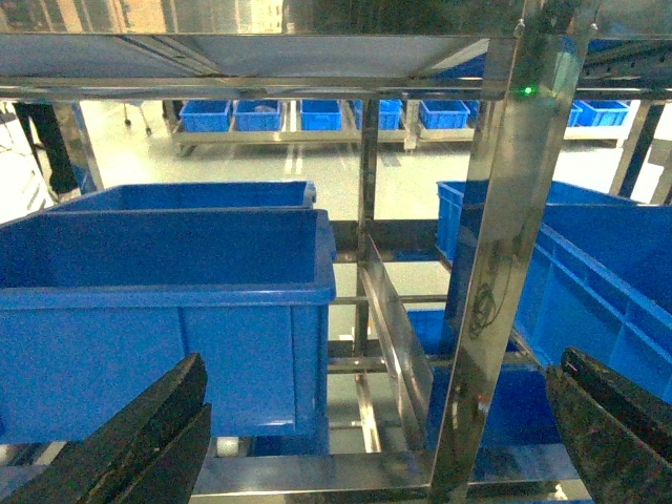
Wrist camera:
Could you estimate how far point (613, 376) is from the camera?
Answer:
~9 centimetres
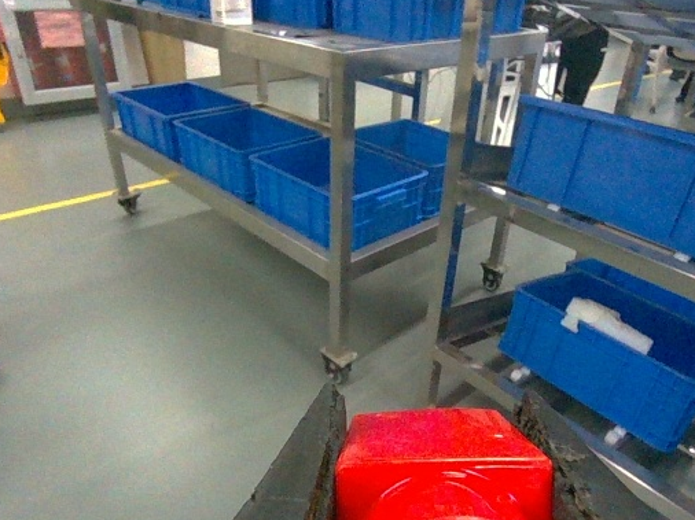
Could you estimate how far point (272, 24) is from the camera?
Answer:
~160 centimetres
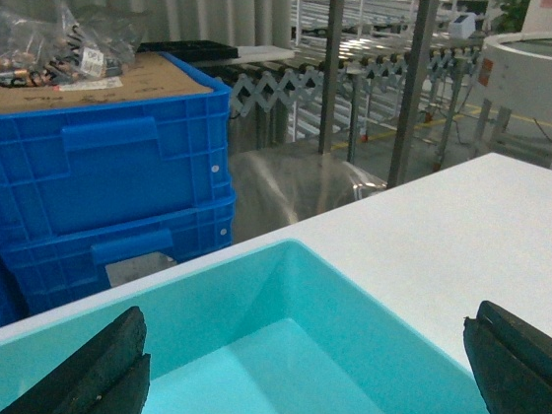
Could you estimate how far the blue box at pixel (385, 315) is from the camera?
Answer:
~31 centimetres
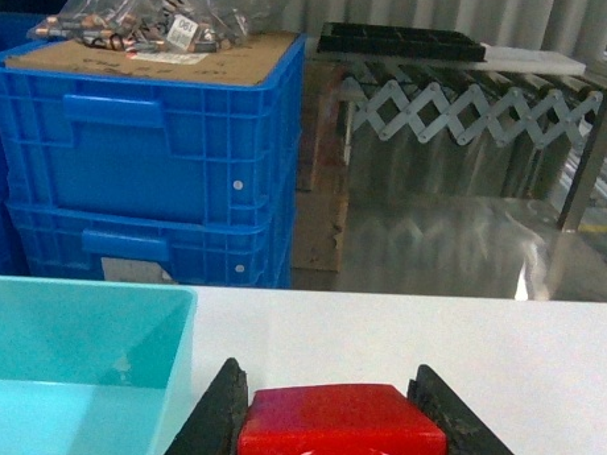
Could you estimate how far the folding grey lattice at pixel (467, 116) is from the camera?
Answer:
~155 centimetres
